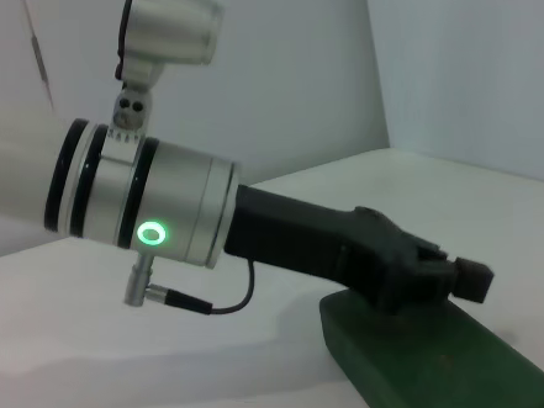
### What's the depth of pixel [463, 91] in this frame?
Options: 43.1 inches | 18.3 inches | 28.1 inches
28.1 inches

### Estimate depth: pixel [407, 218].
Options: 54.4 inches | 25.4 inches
25.4 inches

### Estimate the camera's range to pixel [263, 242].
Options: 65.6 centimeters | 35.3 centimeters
35.3 centimeters

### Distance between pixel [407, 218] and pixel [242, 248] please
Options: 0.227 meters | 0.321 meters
0.321 meters

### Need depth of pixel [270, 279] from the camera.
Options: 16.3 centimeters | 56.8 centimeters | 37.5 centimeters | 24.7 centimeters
56.8 centimeters

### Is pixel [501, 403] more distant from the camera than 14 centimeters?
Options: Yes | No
Yes

